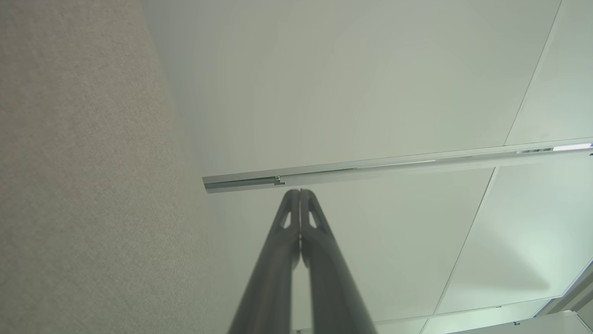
**Question:** Tell me the distance between the camera and point (x=327, y=141). Use mm.
**Answer:** 752

**Question:** Point (x=345, y=246) is how far from the camera? Use mm.
**Answer:** 994

**Question:** Please compare the metal rail at (x=401, y=167) and point (x=161, y=293) and say which is nearer to the camera.
**Answer:** point (x=161, y=293)

**Question:** What distance is point (x=504, y=269) from the camera at? Use mm.
**Answer:** 1160

**Question:** Depth estimate for point (x=490, y=186), please. Use mm.
**Answer:** 889

**Question:** does the camera sit more than 260 mm from point (x=307, y=57)
Answer yes or no.
**Answer:** Yes.

**Question:** For this image, determine the depth of point (x=113, y=117). Use mm.
**Answer:** 218

